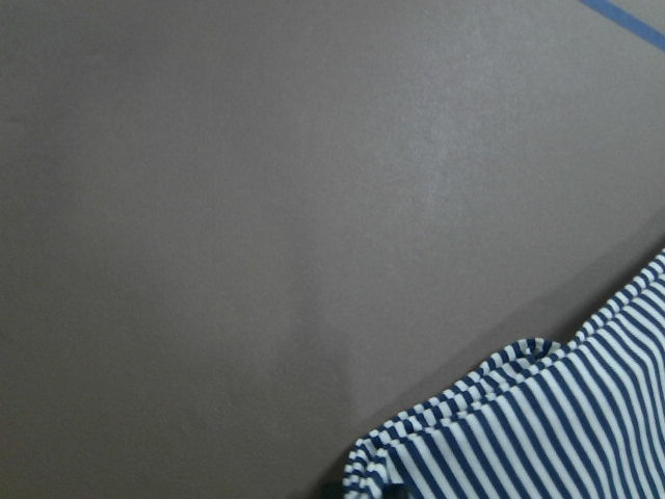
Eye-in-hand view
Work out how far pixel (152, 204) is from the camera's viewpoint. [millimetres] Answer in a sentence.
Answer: The picture puts pixel (152, 204) at a depth of 203 mm.
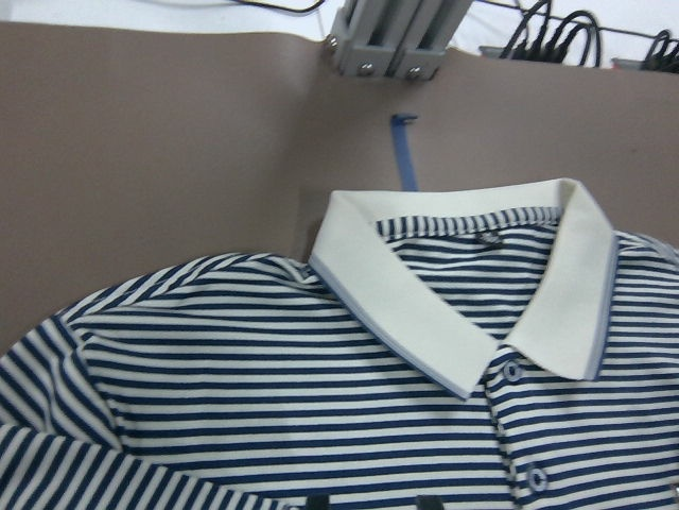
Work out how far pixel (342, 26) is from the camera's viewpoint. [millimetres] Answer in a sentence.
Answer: The picture puts pixel (342, 26) at a depth of 287 mm.
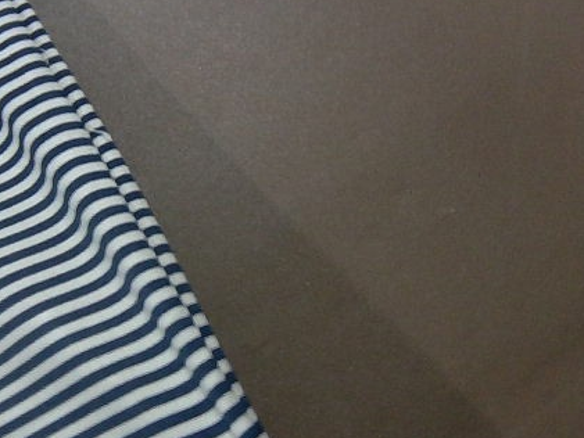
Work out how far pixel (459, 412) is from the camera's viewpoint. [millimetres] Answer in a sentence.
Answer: The picture puts pixel (459, 412) at a depth of 197 mm.
